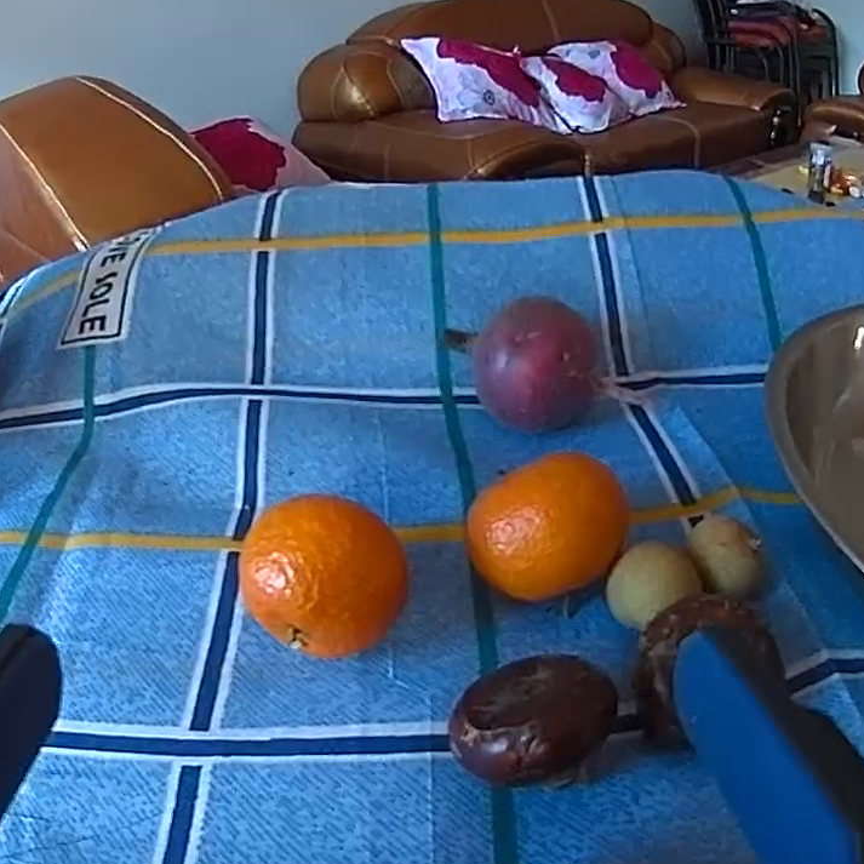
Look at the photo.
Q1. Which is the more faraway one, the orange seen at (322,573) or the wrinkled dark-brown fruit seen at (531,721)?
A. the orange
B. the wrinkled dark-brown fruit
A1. A

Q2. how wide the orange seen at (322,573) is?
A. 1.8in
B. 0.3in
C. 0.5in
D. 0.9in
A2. A

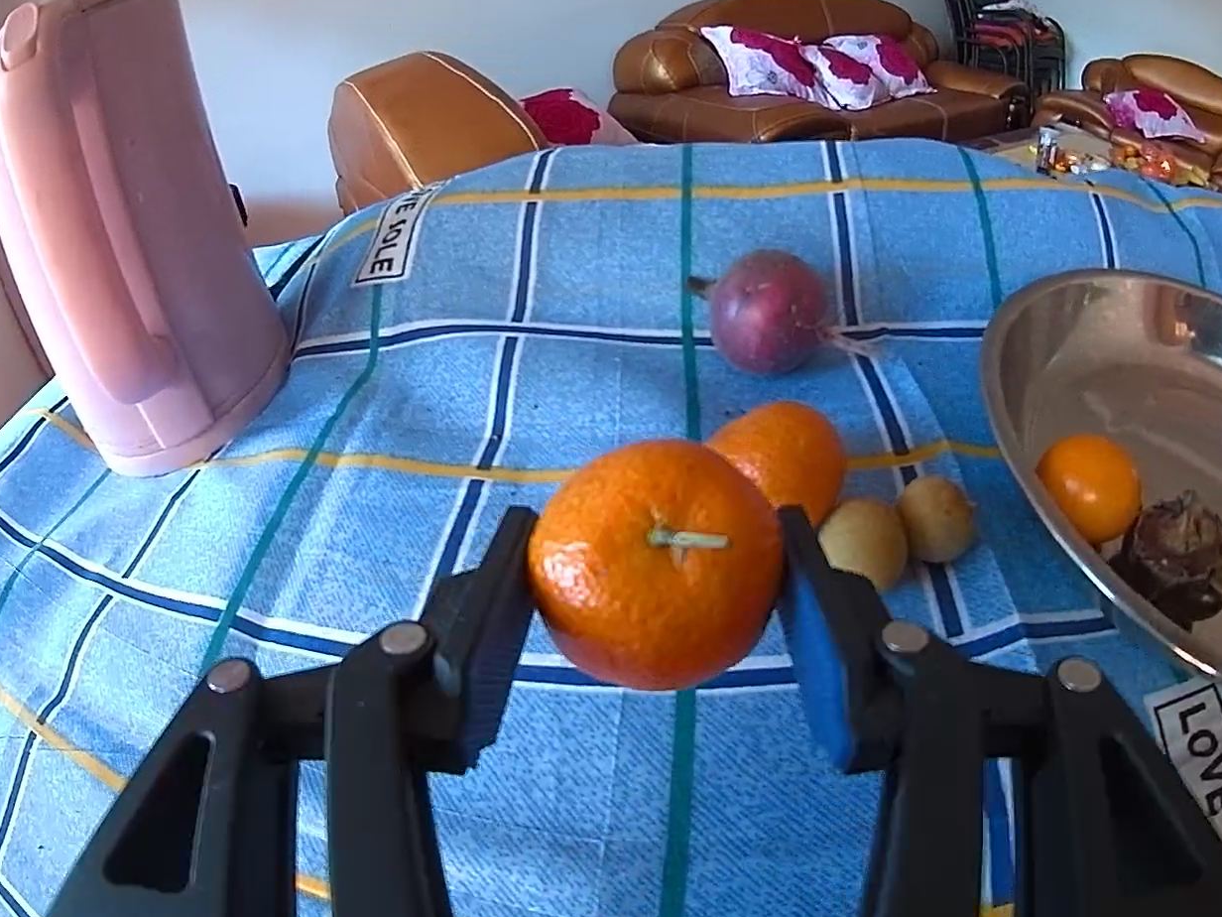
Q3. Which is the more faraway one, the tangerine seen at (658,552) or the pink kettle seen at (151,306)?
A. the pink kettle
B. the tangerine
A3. A

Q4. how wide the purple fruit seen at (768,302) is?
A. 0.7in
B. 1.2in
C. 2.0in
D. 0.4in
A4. C

